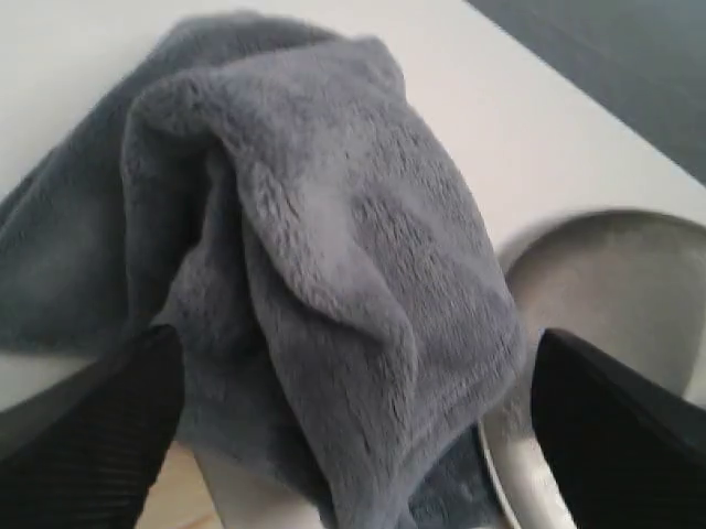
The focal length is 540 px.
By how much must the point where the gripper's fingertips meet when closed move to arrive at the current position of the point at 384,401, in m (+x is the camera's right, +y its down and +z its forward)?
(0.008, 0.014, 0.042)

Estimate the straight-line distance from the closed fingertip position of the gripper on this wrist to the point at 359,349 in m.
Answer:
0.04

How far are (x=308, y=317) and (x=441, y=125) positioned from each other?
0.24m

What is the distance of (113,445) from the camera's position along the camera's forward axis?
0.296ft

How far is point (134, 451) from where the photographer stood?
98 millimetres

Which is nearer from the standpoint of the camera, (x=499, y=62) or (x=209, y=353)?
(x=209, y=353)

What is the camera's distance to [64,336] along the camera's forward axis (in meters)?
0.24

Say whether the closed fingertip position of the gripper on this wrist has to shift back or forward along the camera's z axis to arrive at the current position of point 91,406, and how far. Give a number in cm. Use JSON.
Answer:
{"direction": "back", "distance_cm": 3.7}

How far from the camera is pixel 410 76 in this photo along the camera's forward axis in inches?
15.22

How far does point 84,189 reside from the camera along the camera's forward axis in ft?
0.75

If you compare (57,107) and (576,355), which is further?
(57,107)

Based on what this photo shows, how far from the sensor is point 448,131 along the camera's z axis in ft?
1.22

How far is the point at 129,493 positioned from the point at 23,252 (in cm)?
17.0

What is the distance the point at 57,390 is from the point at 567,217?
321 millimetres

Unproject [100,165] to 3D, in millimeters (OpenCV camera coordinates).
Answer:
(-105, -32, 229)

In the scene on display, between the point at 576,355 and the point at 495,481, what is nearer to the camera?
the point at 576,355

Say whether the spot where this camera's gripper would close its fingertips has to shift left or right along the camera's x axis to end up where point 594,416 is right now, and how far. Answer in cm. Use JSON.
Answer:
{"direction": "right", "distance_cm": 4.0}

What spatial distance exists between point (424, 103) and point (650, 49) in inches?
16.34

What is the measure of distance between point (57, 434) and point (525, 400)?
10.42 inches

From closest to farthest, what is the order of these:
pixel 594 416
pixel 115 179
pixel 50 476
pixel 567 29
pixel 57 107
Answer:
pixel 50 476 → pixel 594 416 → pixel 115 179 → pixel 57 107 → pixel 567 29

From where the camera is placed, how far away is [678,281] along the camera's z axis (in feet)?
1.16

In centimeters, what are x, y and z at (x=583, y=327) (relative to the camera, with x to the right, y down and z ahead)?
(13.6, 5.1, 32.2)

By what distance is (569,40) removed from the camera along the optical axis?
694mm

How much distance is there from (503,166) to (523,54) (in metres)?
0.12

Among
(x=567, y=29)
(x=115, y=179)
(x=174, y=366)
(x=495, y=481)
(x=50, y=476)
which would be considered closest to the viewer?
(x=50, y=476)

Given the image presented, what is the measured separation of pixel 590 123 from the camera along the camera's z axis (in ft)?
1.34

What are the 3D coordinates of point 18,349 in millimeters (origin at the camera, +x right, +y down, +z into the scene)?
(-149, 48, 246)
